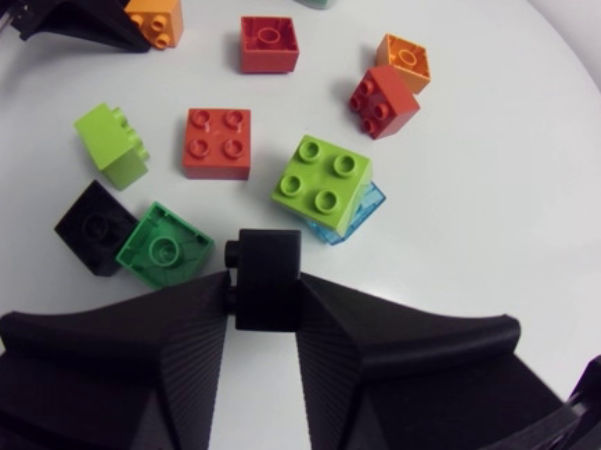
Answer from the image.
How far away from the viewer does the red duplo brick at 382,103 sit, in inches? Its depth is about 6.2 in.
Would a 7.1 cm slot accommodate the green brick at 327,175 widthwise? yes
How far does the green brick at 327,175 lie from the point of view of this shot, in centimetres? Somewhere near 12.4 cm.
